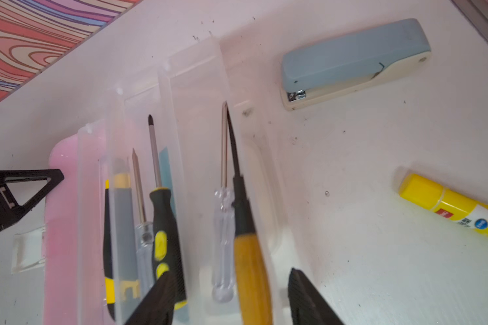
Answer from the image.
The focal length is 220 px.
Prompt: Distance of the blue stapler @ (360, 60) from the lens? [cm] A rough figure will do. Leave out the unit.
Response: 22

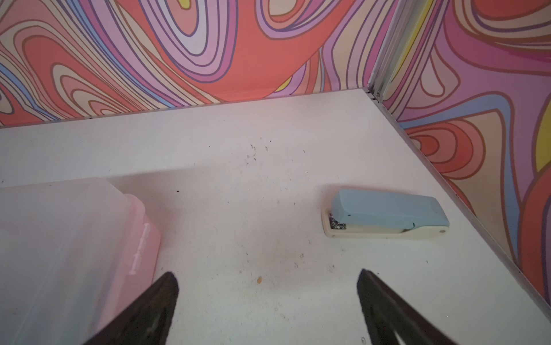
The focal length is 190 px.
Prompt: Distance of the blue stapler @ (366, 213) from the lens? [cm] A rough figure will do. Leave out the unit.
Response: 23

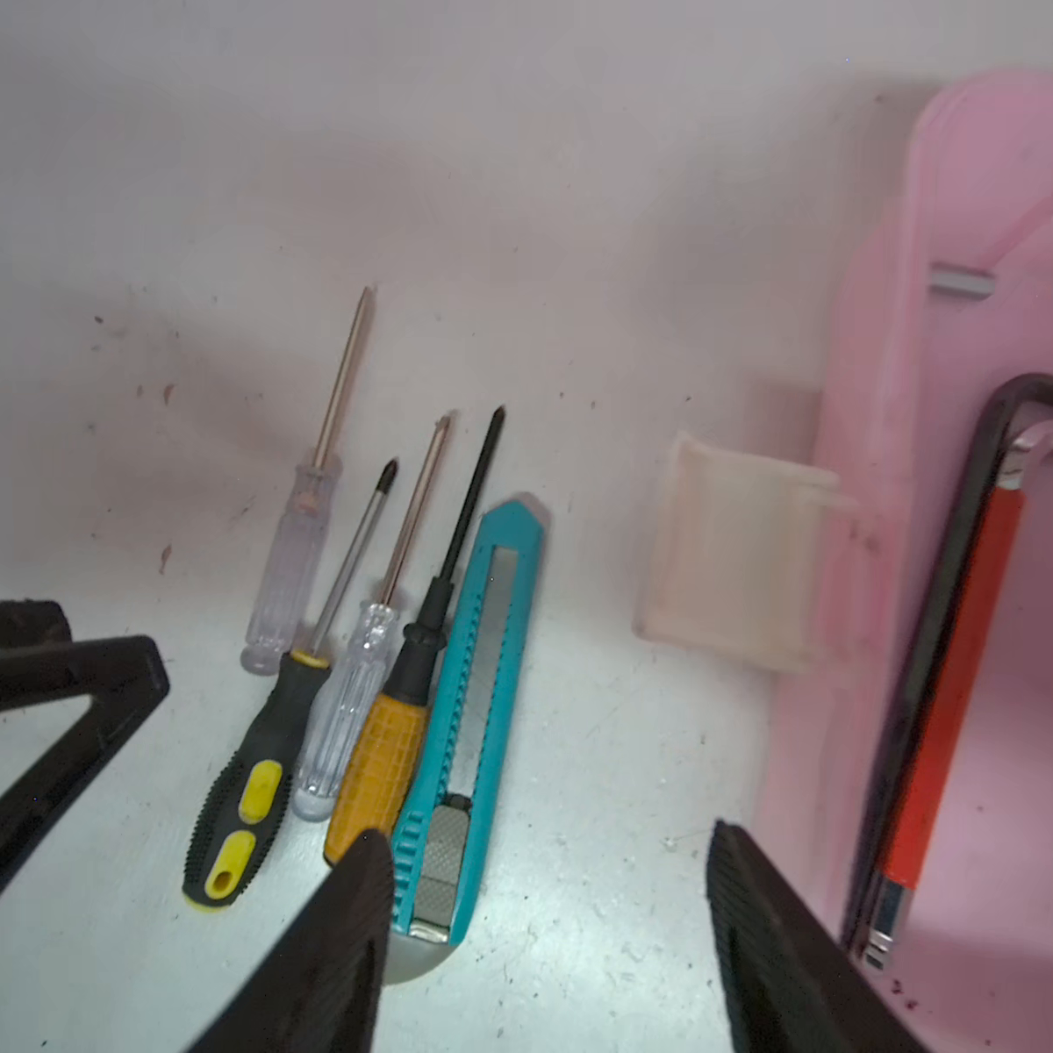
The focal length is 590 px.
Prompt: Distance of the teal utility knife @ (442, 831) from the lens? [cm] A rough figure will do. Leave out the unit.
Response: 20

